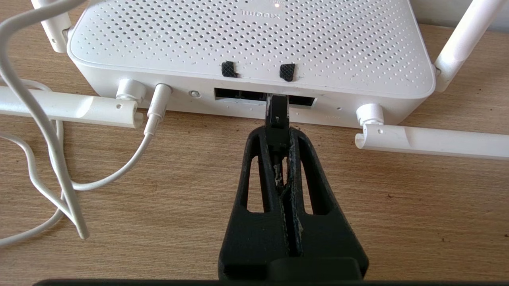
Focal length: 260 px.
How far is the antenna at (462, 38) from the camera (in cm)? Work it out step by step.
Physical size ≈ 1.5 cm
Edge pixels: (453, 32), (474, 47)
Size in pixels = √((474 − 453)² + (47 − 32)²) = 26 px
Distance = focal length × physical size ÷ size in pixels = 260 × 1.5 ÷ 26 = 15.0 cm
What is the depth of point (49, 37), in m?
0.156
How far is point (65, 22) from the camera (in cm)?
15.3
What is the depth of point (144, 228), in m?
0.135
